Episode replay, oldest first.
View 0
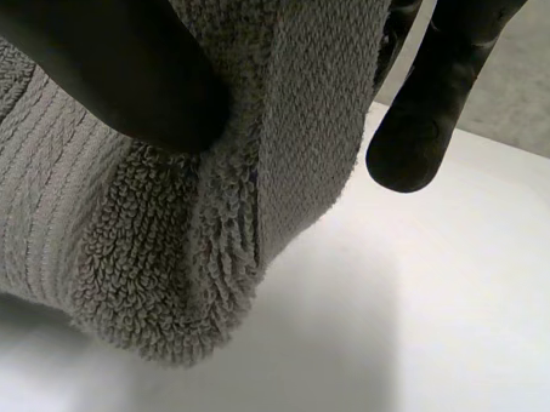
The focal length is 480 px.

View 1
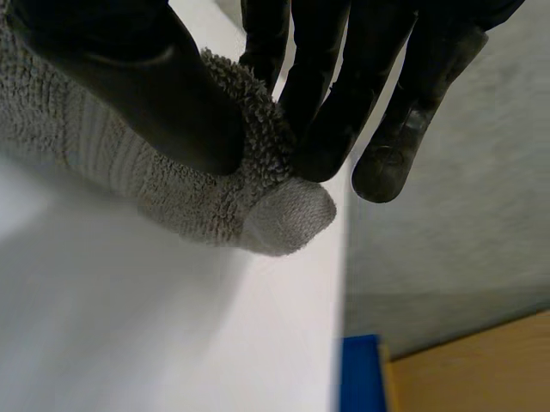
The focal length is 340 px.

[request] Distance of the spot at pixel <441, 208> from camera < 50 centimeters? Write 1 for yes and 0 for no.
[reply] 0
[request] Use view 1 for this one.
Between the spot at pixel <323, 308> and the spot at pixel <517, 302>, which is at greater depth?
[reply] The spot at pixel <517, 302>.
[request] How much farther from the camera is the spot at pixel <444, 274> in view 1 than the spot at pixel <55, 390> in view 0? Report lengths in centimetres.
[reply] 59.3 centimeters.
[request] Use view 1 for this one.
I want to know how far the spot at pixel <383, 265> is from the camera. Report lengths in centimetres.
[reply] 77.5 centimeters.
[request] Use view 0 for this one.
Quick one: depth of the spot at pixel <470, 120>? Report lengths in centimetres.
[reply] 63.3 centimeters.
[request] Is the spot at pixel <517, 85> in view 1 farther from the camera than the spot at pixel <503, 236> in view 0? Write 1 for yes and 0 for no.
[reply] 1
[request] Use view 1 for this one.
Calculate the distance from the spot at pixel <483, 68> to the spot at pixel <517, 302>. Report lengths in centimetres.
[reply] 52.9 centimeters.
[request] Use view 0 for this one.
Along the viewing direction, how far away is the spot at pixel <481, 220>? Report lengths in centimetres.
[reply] 37.2 centimeters.
